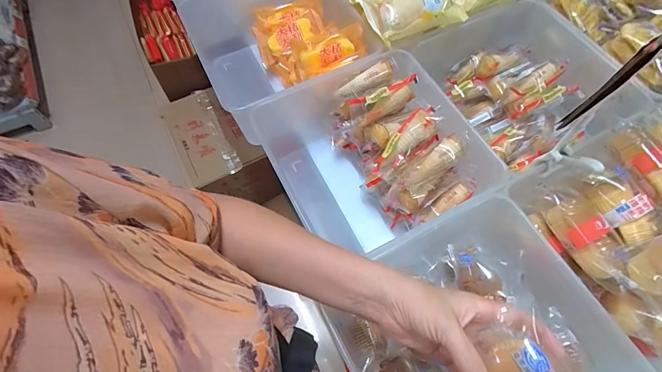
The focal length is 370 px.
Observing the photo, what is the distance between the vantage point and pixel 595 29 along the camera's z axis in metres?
0.72

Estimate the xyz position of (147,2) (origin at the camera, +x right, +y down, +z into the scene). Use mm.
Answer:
(-685, -683, 1367)

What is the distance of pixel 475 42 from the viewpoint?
0.78m

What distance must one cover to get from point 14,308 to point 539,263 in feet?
1.80

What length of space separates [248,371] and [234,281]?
6.6 centimetres

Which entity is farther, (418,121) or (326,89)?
(326,89)

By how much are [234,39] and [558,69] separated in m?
0.67

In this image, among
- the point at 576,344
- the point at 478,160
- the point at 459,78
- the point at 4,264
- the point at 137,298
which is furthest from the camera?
the point at 459,78

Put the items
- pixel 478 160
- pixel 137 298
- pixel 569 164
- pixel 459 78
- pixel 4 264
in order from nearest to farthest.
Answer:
pixel 4 264
pixel 137 298
pixel 569 164
pixel 478 160
pixel 459 78

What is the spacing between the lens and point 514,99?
697mm

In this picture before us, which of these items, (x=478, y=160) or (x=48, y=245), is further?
(x=478, y=160)

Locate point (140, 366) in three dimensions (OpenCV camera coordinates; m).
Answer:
(-0.110, 0.105, 0.213)

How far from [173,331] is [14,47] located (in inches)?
79.05

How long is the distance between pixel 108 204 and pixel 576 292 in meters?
0.54

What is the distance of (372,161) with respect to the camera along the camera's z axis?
0.62m

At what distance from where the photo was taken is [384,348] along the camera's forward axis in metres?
0.52

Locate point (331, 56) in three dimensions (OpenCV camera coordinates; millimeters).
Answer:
(2, -243, 691)

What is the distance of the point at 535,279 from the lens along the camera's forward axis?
0.51 metres

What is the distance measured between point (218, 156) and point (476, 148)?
0.95m

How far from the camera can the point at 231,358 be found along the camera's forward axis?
0.26 metres

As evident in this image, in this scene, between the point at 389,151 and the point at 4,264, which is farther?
the point at 389,151

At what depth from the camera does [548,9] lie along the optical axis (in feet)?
2.40

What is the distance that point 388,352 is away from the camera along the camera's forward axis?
51.6cm
